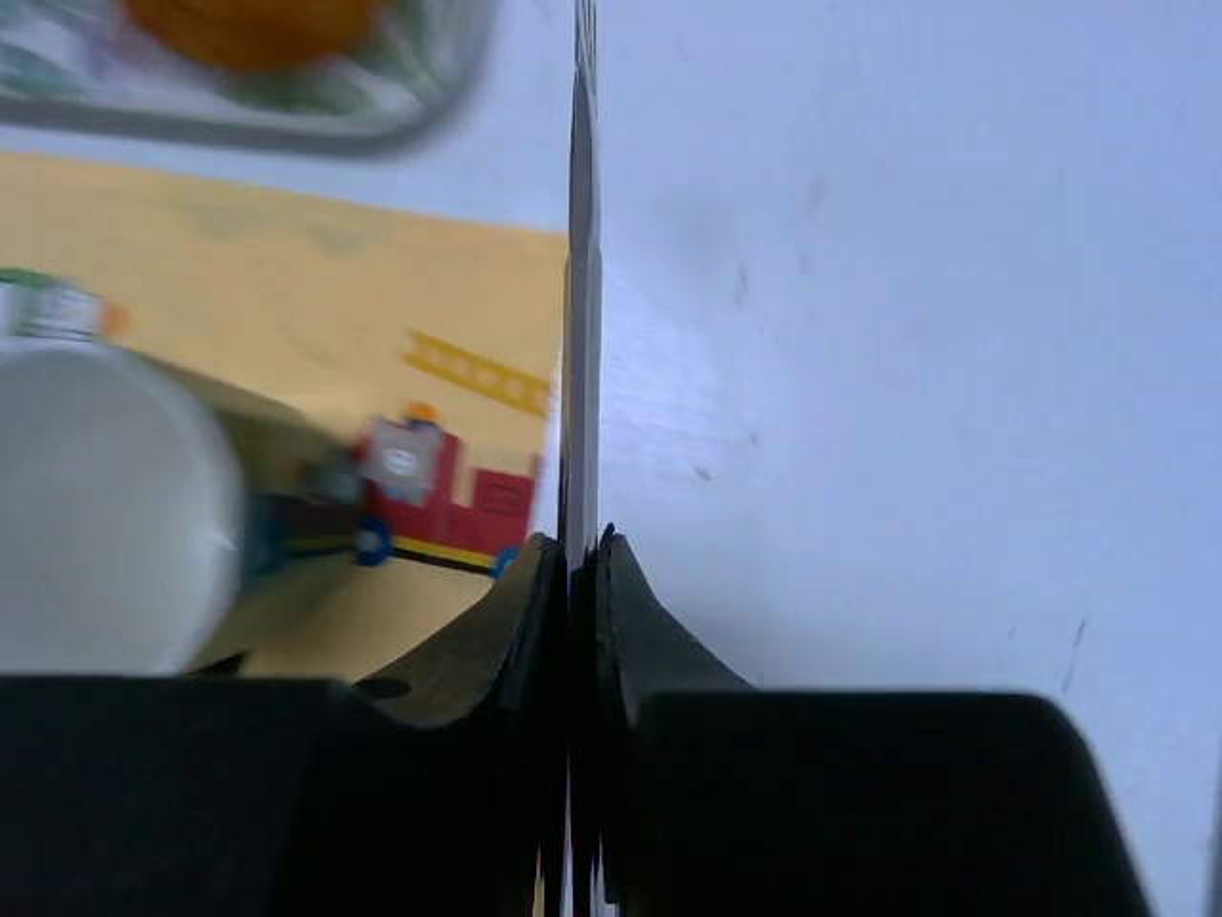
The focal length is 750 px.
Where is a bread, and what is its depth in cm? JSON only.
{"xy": [256, 37], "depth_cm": 26.0}
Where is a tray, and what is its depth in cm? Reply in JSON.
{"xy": [79, 67], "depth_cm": 27.0}
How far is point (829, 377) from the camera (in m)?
0.26
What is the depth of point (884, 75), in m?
0.27
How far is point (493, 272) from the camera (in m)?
0.27
